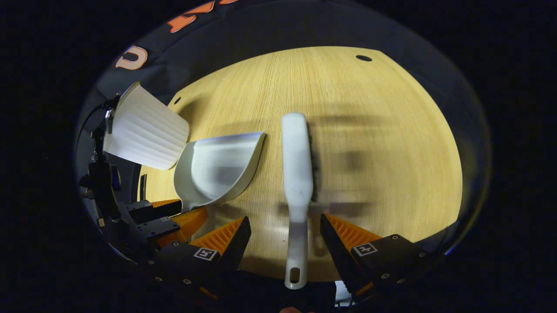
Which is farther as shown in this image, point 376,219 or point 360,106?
point 360,106

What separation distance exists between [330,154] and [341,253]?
152 mm

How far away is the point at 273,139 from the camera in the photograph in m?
0.235

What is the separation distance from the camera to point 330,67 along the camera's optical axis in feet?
0.841

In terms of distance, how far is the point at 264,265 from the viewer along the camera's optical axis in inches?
6.63

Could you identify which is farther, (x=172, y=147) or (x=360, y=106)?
(x=172, y=147)

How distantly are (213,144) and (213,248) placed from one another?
23.9 centimetres

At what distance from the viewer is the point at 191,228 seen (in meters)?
0.150

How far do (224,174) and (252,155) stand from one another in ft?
0.260

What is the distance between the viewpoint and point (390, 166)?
0.159 m

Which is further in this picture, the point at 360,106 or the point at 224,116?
the point at 224,116

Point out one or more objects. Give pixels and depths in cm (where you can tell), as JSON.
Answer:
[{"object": "bin", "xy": [143, 130]}, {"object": "dustpan", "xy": [217, 169], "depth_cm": 24.9}, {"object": "broom", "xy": [296, 174], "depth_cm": 15.9}]

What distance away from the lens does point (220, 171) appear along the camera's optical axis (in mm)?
247

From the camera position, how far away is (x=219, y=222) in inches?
8.55

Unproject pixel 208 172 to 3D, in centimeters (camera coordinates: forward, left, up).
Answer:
(25.4, 14.2, -2.8)

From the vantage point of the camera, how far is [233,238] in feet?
0.325

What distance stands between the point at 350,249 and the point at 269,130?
0.751 feet

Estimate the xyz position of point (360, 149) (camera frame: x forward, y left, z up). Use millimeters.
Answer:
(184, -121, 17)
